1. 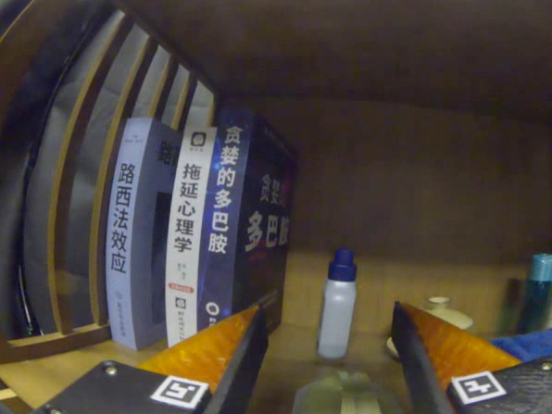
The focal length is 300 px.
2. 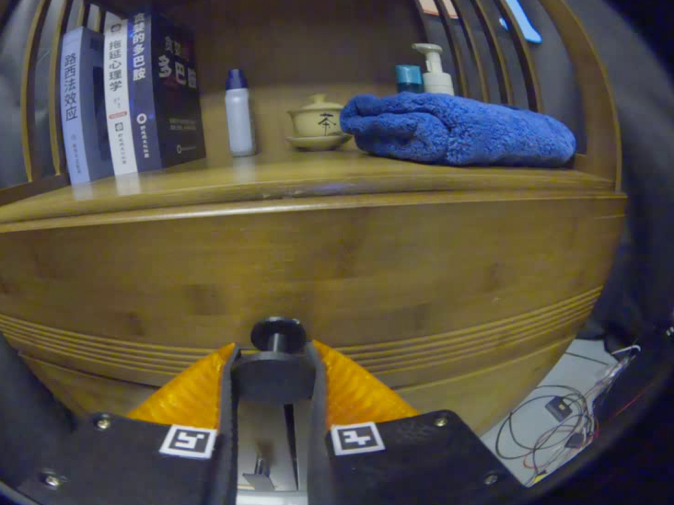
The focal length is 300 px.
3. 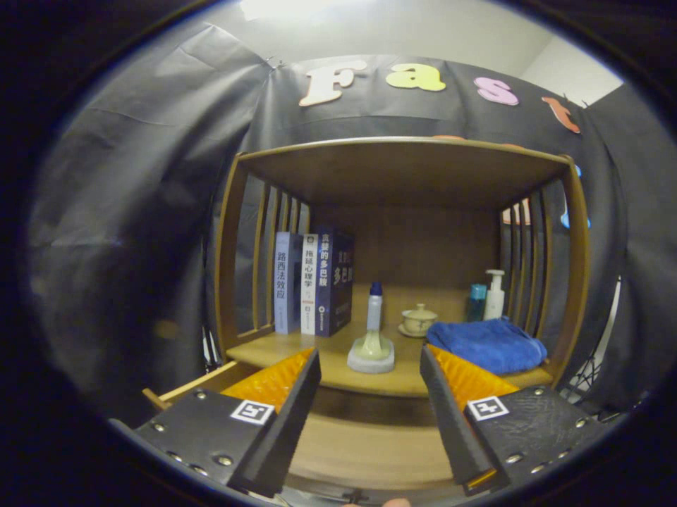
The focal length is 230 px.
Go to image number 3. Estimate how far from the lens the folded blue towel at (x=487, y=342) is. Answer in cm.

approximately 28.5 centimeters

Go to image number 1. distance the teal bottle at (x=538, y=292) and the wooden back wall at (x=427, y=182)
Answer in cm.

approximately 21.9 centimeters

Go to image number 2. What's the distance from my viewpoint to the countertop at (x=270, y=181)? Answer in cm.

approximately 13.0 centimeters

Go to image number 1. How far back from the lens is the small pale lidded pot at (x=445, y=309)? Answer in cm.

approximately 26.1 centimeters

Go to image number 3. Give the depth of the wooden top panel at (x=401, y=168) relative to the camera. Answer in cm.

approximately 36.6 centimeters

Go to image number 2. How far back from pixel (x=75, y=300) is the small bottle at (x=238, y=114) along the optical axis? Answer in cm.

approximately 19.5 centimeters

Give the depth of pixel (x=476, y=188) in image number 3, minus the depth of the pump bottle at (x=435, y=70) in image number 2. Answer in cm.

5.8 centimeters

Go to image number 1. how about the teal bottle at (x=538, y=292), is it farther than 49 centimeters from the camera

no

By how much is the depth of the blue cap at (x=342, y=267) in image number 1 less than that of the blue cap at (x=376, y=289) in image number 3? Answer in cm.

22.6 centimeters

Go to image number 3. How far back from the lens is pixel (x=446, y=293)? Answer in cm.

approximately 54.8 centimeters

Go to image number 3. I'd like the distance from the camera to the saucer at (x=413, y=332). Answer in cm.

approximately 45.5 centimeters

